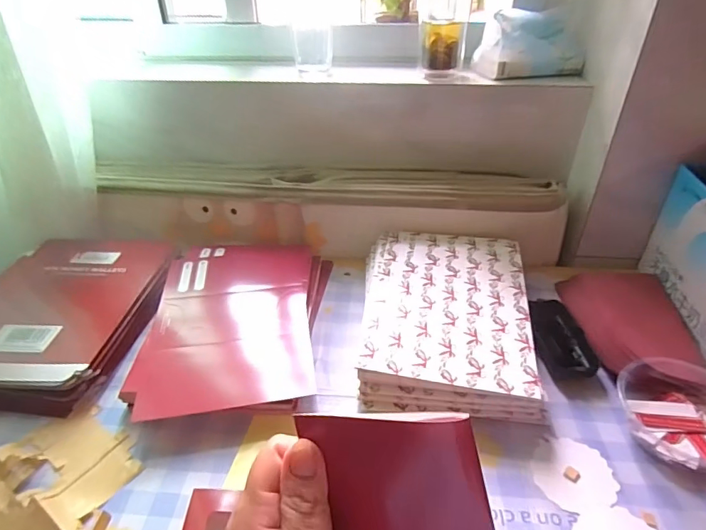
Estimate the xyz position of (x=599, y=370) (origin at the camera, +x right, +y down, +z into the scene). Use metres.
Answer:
(0.268, 0.115, 0.498)

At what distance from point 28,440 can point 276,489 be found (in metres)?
0.372

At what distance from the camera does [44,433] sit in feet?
1.485

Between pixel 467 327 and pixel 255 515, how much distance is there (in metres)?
0.338

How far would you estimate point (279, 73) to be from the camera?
69.2cm

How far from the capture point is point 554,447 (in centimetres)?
42.8

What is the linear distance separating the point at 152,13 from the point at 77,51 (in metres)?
0.163

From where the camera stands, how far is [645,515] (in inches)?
14.90

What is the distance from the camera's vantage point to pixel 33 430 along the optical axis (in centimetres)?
45.5

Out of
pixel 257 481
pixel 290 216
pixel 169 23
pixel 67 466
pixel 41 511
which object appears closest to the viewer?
pixel 257 481

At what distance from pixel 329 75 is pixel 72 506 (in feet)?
1.991

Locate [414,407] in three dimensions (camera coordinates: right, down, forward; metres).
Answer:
(0.060, 0.140, 0.449)

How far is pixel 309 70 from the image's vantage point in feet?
2.233

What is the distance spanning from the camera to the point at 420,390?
44.7cm

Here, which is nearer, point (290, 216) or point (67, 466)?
point (67, 466)

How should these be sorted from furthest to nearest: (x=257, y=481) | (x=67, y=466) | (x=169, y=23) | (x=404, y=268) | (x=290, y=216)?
(x=169, y=23)
(x=290, y=216)
(x=404, y=268)
(x=67, y=466)
(x=257, y=481)

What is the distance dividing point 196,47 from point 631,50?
26.52 inches

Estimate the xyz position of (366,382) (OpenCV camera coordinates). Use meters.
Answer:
(0.013, 0.116, 0.451)

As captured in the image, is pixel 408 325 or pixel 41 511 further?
pixel 408 325

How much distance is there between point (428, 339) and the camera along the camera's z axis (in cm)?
47.7

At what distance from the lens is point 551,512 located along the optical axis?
15.07 inches

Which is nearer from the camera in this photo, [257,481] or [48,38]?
[257,481]

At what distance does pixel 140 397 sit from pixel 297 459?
1.017 feet
